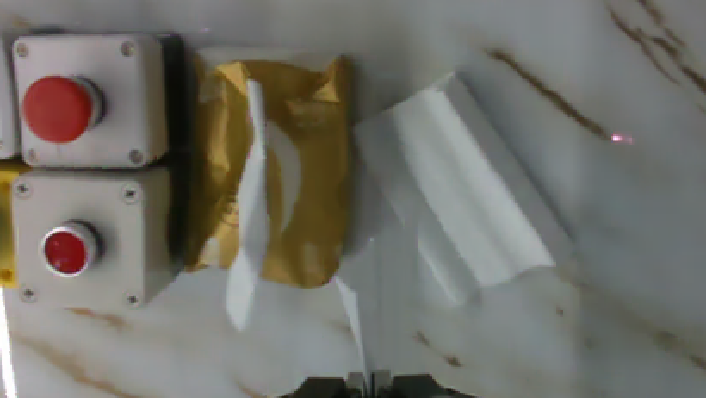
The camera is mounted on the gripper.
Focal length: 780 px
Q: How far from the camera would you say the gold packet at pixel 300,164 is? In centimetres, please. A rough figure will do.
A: roughly 43 centimetres
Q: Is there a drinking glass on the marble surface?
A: No, there is no drinking glass in view.
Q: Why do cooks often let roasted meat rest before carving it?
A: Resting helps the meat hold on to its juices when it is cut.
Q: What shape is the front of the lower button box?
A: Roughly square with rounded corners
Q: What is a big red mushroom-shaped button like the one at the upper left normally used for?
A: It is normally used to stop a machine quickly in an emergency.
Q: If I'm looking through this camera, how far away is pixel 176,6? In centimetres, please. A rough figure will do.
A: roughly 47 centimetres
